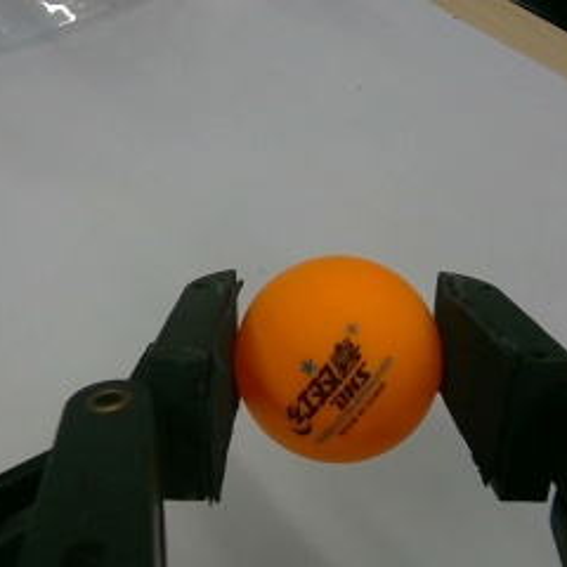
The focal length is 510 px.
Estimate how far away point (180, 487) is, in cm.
7.7
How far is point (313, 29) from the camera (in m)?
0.305
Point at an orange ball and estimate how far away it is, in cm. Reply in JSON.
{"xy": [339, 343], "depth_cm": 8.0}
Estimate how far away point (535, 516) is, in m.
0.166
